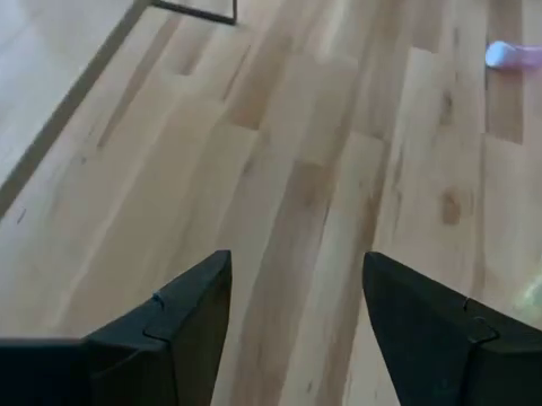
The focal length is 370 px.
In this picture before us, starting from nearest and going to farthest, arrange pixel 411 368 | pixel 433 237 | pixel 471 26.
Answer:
pixel 411 368 < pixel 433 237 < pixel 471 26

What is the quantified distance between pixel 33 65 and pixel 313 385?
0.41m

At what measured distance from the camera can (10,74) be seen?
37.7cm

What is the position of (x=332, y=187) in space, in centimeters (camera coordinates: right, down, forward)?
(5.7, -1.4, 33.8)

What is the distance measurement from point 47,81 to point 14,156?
0.09m

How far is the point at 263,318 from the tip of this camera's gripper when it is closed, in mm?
189

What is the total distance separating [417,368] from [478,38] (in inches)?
19.00

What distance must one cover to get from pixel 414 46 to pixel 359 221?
0.793ft

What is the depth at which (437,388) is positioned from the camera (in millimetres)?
70

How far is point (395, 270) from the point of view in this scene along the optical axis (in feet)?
0.30

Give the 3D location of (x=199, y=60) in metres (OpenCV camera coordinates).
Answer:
(-0.078, -0.156, 0.400)

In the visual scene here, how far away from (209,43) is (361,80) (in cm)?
17.5

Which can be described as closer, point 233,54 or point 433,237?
point 433,237

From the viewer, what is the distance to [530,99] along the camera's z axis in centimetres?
39.9

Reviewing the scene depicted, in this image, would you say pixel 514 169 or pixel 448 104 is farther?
pixel 448 104

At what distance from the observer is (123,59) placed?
0.40 metres

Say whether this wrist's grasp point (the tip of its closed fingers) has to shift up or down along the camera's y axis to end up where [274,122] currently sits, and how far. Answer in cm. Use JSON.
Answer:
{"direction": "up", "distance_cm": 10.1}

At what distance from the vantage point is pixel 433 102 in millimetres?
391

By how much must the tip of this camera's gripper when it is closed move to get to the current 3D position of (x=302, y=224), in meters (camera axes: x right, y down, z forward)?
(0.017, -0.001, 0.211)

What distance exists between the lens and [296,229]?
0.32 metres

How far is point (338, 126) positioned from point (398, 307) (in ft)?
1.00

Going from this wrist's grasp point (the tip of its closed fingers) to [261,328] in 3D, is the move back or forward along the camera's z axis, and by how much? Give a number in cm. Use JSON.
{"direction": "forward", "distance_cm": 17.1}

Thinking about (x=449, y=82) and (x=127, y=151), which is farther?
(x=449, y=82)

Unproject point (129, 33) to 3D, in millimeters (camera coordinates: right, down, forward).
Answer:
(-160, -192, 413)

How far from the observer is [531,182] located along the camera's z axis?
0.35 metres

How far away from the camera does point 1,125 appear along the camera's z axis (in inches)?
13.74

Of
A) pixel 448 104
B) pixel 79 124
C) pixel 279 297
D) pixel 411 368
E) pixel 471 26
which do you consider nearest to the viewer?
pixel 411 368
